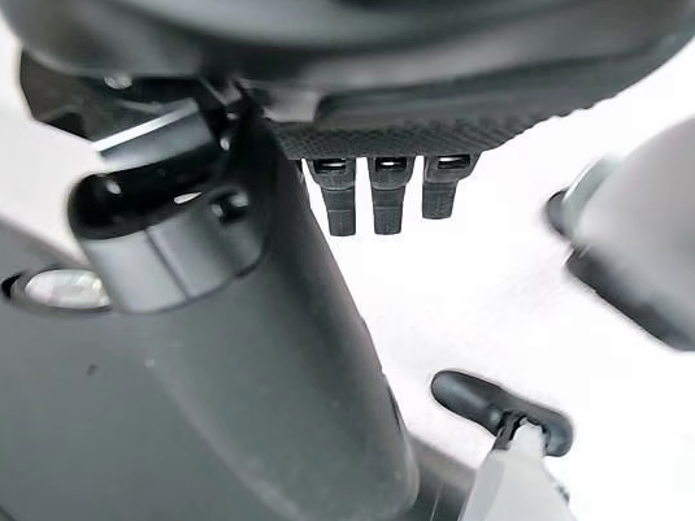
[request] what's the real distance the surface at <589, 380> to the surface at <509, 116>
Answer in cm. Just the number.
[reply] 56.8
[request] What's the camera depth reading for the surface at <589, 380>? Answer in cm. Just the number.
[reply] 51.5
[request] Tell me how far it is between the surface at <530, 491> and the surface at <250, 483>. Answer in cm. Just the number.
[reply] 37.9
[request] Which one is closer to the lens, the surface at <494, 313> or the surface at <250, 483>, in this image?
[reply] surface at <250, 483>
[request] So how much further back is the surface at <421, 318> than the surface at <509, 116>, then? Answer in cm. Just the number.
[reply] 51.5
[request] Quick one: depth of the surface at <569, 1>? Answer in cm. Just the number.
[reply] 4.4
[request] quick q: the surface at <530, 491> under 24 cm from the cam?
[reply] No
